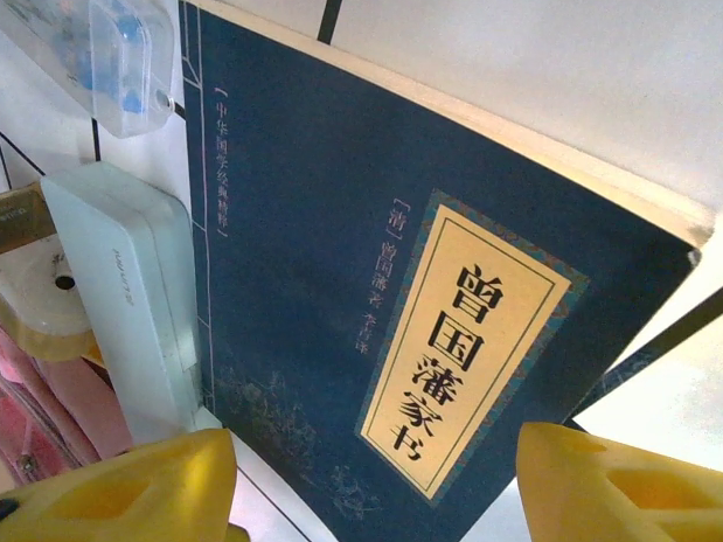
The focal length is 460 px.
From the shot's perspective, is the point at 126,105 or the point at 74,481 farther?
the point at 126,105

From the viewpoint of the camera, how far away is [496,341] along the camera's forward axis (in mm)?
103

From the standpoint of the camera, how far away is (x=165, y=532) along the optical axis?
0.064 metres

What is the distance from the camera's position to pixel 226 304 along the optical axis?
0.567 feet

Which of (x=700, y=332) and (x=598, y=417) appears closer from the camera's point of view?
(x=700, y=332)

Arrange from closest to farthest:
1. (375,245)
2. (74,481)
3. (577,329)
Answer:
(74,481), (577,329), (375,245)

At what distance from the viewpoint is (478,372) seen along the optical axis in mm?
111

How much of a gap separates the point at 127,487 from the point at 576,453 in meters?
0.071

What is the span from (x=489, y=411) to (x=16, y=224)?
0.248m

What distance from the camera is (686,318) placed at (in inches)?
3.48

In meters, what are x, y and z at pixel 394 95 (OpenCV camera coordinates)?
(0.007, -0.035, 0.093)

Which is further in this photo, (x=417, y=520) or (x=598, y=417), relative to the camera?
(x=417, y=520)

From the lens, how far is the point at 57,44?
0.152m

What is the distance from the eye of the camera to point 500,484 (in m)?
0.122

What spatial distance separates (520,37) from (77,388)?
355 mm

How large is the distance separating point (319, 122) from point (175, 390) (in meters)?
0.158

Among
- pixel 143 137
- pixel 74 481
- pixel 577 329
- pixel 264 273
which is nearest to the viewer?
pixel 74 481

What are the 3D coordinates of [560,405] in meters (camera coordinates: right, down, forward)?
(0.043, 0.030, 0.100)

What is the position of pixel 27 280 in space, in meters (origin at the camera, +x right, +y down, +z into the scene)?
(-0.162, 0.005, 0.222)

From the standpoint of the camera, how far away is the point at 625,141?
3.21 inches

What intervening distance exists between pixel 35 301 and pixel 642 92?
25.4cm

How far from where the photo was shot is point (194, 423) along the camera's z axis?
23.2 centimetres

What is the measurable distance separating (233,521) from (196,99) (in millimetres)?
309
